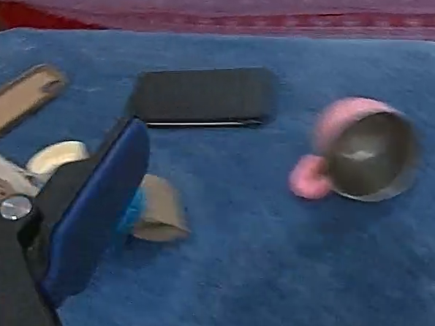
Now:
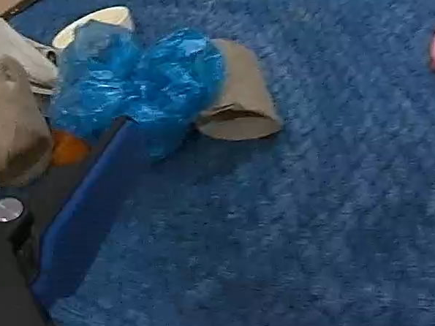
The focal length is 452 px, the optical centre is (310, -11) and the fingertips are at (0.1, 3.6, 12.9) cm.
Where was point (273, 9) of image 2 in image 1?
[187, 146]
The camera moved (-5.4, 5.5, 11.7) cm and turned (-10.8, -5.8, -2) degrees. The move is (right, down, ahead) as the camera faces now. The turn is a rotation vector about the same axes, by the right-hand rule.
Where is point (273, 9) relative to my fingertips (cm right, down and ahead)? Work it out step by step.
In image 1: (187, 146)
Lens distortion: too large to triangulate
Depth by eye ~ 32.9 cm
Right of the camera = (x - centre x) * depth / focal length = (273 - 310) * 32.9 / 452 = -2.7 cm
Down from the camera = (y - centre y) * depth / focal length = (9 - (-11)) * 32.9 / 452 = 1.5 cm
From the fingertips = (right, down, depth) - fingertips = (-2.7, 1.5, 32.9) - (0.1, 3.6, 12.9) = (-2.8, -2.1, 20.0) cm
Would closing now pinch that exact spot? no
